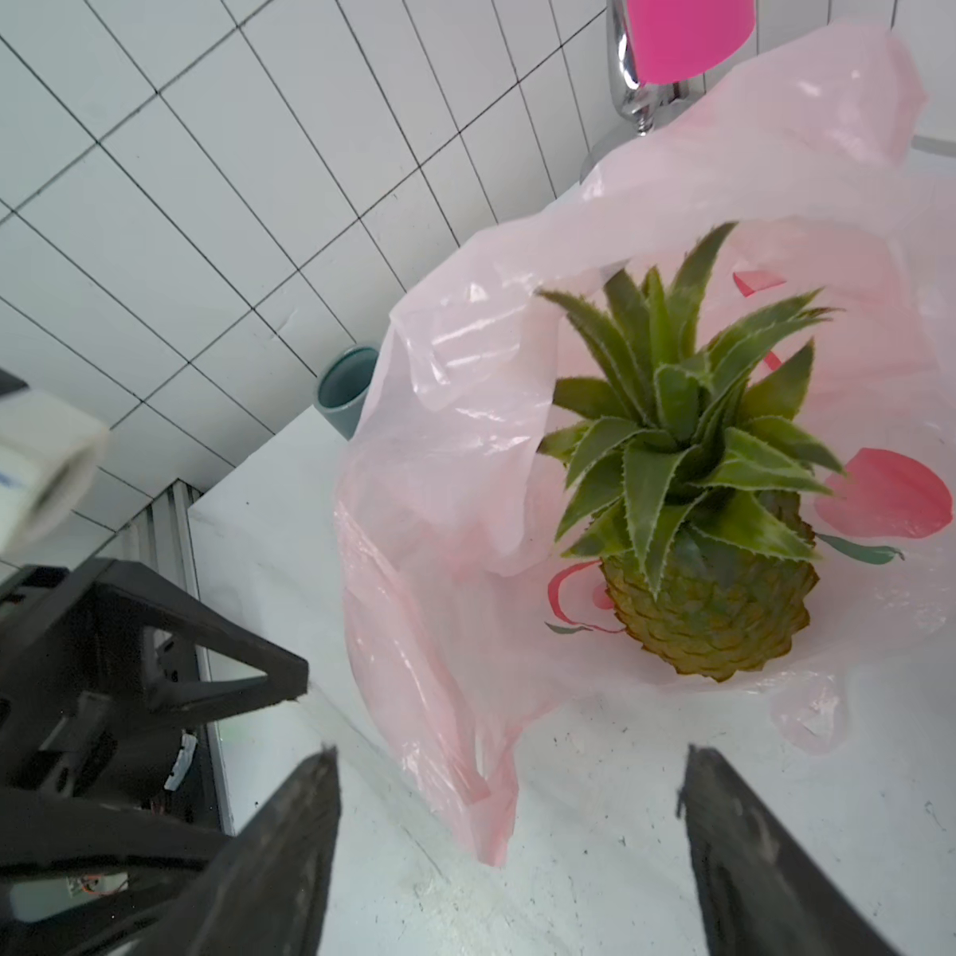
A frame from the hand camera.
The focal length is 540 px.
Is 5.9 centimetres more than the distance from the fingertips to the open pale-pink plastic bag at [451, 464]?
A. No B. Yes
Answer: A
